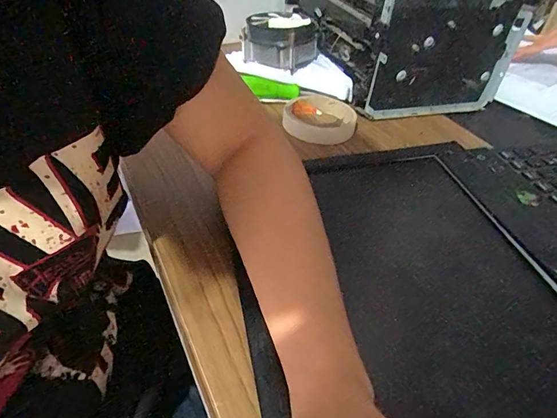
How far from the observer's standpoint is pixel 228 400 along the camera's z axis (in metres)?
0.24

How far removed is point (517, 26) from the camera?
560 millimetres

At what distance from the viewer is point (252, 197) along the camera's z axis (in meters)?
0.29

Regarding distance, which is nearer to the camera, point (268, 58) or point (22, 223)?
point (22, 223)

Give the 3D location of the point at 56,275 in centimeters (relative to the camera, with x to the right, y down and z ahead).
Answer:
(-13.4, 4.0, 24.6)

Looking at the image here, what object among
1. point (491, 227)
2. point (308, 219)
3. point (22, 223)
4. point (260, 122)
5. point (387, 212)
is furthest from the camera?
point (387, 212)

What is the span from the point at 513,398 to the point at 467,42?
0.43 metres

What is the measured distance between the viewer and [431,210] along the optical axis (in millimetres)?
381

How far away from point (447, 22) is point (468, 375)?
402 millimetres

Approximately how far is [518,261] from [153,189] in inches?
12.45

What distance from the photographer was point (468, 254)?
345 mm

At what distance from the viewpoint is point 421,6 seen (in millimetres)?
482

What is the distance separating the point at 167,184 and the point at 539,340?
1.061 feet

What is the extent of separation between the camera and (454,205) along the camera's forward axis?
37.7cm

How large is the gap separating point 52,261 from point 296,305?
0.14 metres

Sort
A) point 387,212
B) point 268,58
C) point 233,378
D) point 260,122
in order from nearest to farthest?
point 233,378 → point 260,122 → point 387,212 → point 268,58

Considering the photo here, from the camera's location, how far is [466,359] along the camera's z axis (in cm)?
31.6

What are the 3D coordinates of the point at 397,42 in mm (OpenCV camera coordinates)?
(142, -198, 488)

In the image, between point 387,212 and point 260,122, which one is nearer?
point 260,122

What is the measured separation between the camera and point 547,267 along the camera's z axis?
30.5cm

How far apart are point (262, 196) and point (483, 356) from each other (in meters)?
0.21

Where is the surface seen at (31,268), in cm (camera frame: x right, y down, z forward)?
(-14.1, 3.4, 23.3)
